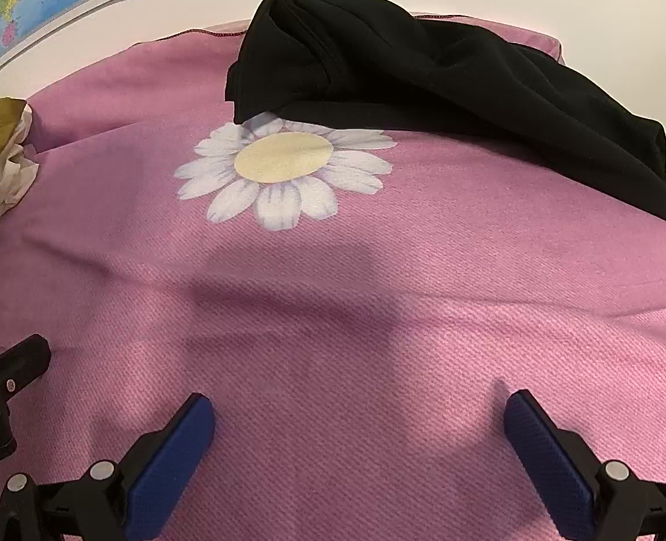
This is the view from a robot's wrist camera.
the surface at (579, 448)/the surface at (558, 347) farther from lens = The surface at (558, 347)
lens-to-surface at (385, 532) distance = 81 millimetres
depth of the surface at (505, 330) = 117 millimetres
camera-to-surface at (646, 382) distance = 93 millimetres
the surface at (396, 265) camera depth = 146 millimetres
